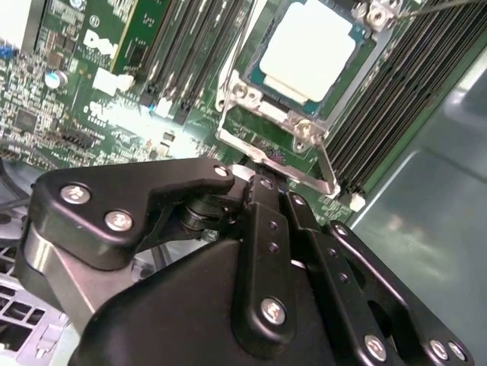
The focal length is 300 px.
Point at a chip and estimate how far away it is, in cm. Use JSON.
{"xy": [26, 120], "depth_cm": 18.4}
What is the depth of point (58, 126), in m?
0.186
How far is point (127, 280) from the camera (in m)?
0.068
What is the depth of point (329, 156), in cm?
19.7
